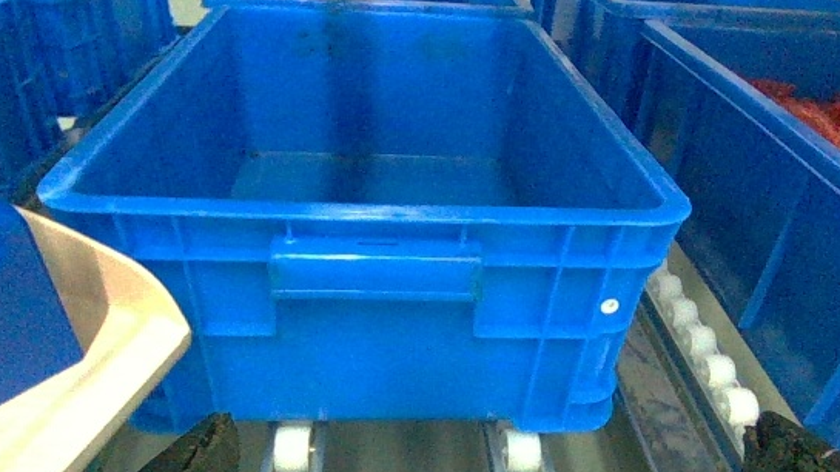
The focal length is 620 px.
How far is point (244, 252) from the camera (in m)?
0.297
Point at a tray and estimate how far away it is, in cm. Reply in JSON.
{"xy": [77, 375], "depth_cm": 27.3}
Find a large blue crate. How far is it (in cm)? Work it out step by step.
Location: (367, 222)
Endpoints: (60, 219), (682, 219)
Size in pixels = 682 - 60 = 622 px
Physical size ≈ 29.8 cm
Depth = focal length · physical size / size in pixels = 620 · 29.8 / 622 = 29.7 cm
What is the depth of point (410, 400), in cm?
37.5
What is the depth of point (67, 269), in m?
0.285
